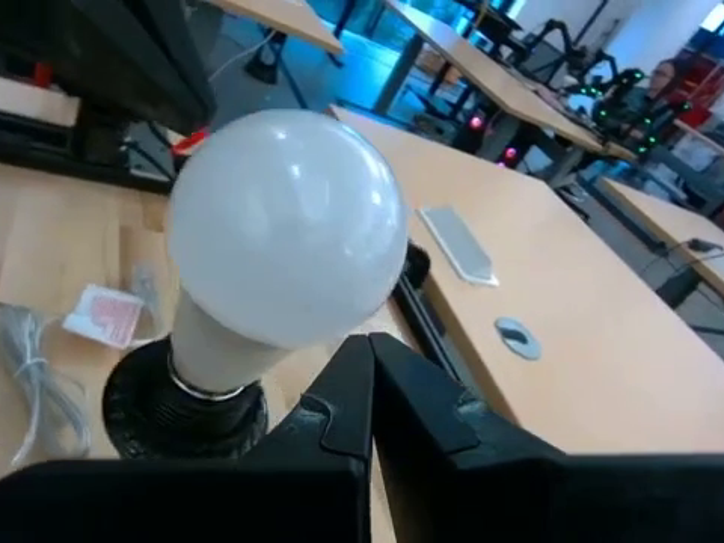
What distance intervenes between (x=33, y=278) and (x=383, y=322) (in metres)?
0.37

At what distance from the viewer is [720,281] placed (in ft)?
4.71

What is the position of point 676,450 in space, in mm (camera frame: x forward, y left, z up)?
(702, -433, -247)

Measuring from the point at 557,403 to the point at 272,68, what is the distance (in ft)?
10.22

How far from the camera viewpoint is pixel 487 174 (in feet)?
4.14

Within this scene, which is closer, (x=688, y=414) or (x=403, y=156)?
(x=688, y=414)

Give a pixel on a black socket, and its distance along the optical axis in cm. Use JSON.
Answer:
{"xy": [178, 395], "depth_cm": 14.2}

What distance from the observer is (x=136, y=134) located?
576 mm

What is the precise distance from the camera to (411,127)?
359.0 centimetres

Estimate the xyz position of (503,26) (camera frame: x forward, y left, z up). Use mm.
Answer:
(3719, -1056, 1845)

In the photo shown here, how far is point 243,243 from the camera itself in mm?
110

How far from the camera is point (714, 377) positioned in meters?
0.97

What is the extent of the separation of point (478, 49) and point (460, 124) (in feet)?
1.98

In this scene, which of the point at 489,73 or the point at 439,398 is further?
the point at 489,73

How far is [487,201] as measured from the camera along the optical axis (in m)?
1.10

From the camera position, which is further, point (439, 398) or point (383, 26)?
point (383, 26)

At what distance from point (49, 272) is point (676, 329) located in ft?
3.77

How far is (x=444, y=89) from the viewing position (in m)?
4.22
